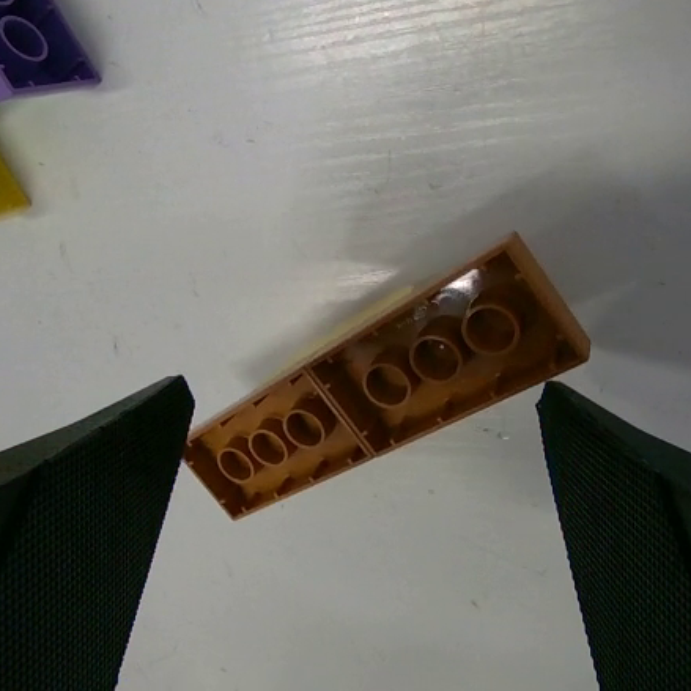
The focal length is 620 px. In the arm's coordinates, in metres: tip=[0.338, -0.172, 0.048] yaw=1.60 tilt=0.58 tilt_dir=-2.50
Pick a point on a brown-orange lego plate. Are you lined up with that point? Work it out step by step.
Brown-orange lego plate: at (389, 380)
Where the gripper would land: (369, 381)
Offset right in the image ≈ 0.004 m
Offset up in the image ≈ 0.000 m
Image right, in the arm's axes = (cos(yaw), sin(yaw)) = (cos(1.60), sin(1.60)) = (-0.029, 1.000)
Image up, in the arm's axes = (-sin(yaw), cos(yaw)) = (-1.000, -0.029)
Move = offset right × image right + offset up × image up = 0.004 × (-0.029, 1.000) + 0.000 × (-1.000, -0.029) = (0.000, 0.004) m
Target = tip + move = (0.338, -0.172) + (0.000, 0.004) = (0.338, -0.168) m
Distance to move = √(0.000² + 0.004²) = 0.004 m
Lined up (within 0.02 m)? 0.004 < 0.02, so yes
